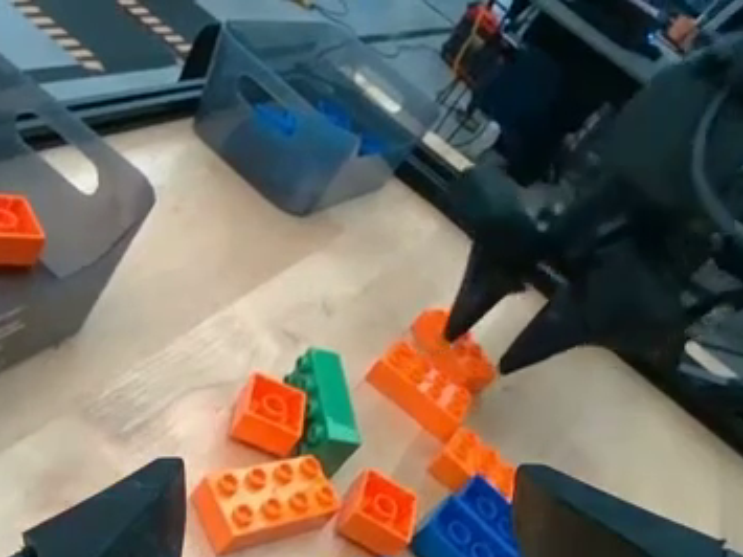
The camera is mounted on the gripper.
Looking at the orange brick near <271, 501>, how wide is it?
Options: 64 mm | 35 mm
35 mm
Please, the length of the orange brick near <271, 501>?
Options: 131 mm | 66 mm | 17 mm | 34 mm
66 mm
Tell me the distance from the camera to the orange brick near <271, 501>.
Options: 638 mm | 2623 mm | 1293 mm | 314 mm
314 mm
